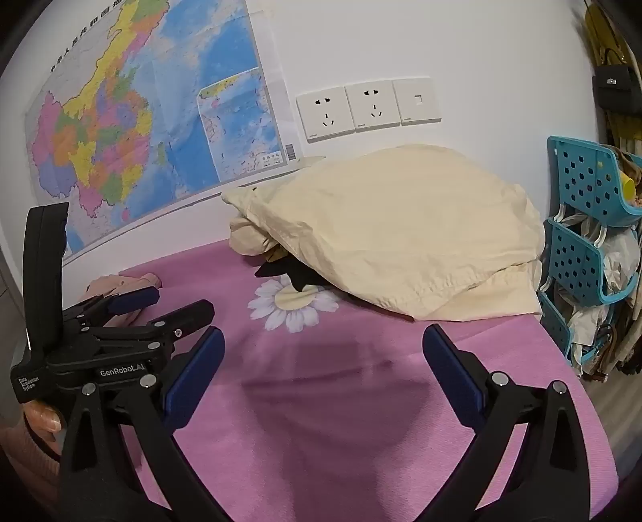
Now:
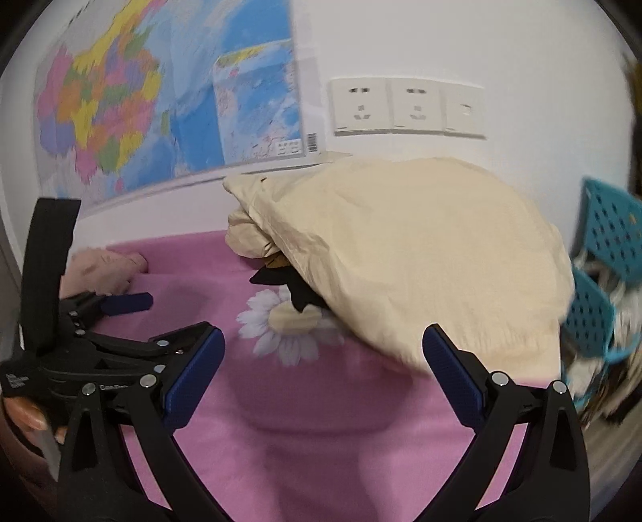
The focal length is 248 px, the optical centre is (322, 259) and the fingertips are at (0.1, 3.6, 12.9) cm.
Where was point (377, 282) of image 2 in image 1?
[355, 249]
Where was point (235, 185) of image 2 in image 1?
[232, 196]
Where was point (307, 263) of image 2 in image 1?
[298, 245]
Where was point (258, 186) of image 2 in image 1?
[251, 194]
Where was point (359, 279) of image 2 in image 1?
[340, 249]
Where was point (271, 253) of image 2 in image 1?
[270, 248]
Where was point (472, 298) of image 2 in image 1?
[439, 252]
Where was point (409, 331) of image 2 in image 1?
[387, 284]
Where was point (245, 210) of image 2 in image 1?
[243, 215]
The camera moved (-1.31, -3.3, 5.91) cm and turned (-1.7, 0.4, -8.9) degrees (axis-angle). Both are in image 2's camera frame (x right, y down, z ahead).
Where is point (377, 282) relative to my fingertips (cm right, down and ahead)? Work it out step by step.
In image 1: (355, 249)
Lens distortion: small
With the camera's turn undone = (355, 249) rotated by (1.7, -0.4, 8.9) degrees = (355, 247)
Parallax in y = 247 - 282 = -35 px
Pixels from centre = 247 - 259 = -12 px
Depth = (focal length * move down - pixels from centre * move ahead) / parallax = (248 * (-3.3) - (-12) * 5.91) / (-35) = (-818.4 - (-70.92)) / (-35) = -747.48 / (-35) = 21.4 cm
Right of the camera = (x - centre x) * depth / focal length = (377 - 322) * 21.4 / 248 = 4.7 cm
Down from the camera = (y - centre y) * depth / focal length = (282 - 259) * 21.4 / 248 = 2.0 cm
Offset = (right, down, depth) - fingertips = (4.7, 2.0, 21.4) - (0.1, 3.6, 12.9) = (4.6, -1.6, 8.5) cm
Between the fingers? no
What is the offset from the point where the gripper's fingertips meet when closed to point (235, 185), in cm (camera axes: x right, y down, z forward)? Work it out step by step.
In image 1: (232, 196)
Lens distortion: small
With the camera's turn undone = (232, 196) rotated by (1.7, -0.4, 8.9) degrees = (241, 174)
Parallax in y = 174 - 185 = -11 px
Pixels from centre = 174 - 259 = -85 px
Depth = (focal length * move down - pixels from centre * move ahead) / parallax = (248 * (-3.3) - (-85) * 5.91) / (-11) = (-818.4 - (-502.35)) / (-11) = -316.05 / (-11) = 28.7 cm
Right of the camera: about -10.9 cm
Down from the camera: about -9.3 cm
Offset = (right, down, depth) - fingertips = (-10.9, -9.3, 28.7) - (0.1, 3.6, 12.9) = (-11.0, -12.9, 15.8) cm
Between the fingers? no
